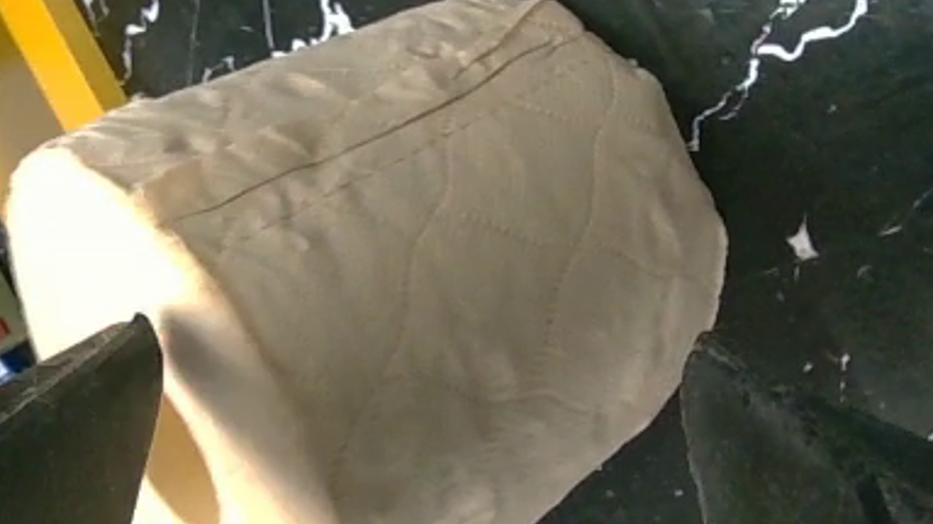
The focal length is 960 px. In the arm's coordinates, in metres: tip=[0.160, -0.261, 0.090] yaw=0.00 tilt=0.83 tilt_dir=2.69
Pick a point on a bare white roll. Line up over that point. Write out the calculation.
Bare white roll: pixel (422, 249)
Going straight down, the gripper lands at: (416, 353)
Offset right in the picture ≈ -0.005 m
Offset up in the picture ≈ 0.013 m
Picture right, in the arm's axes = (cos(yaw), sin(yaw)) = (cos(0.00), sin(0.00)) = (1.000, 0.000)
Picture up, in the arm's axes = (-sin(yaw), cos(yaw)) = (0.000, 1.000)
Move = offset right · picture right + offset up · picture up = -0.005 · (1.000, 0.000) + 0.013 · (0.000, 1.000) = (-0.005, 0.013) m
Goal = tip + move = (0.160, -0.261) + (-0.005, 0.013) = (0.155, -0.248) m
Length of the move = √((-0.005)² + 0.013²) = 0.014 m
Lined up before the move (within 0.02 m)? 0.014 < 0.02, so yes
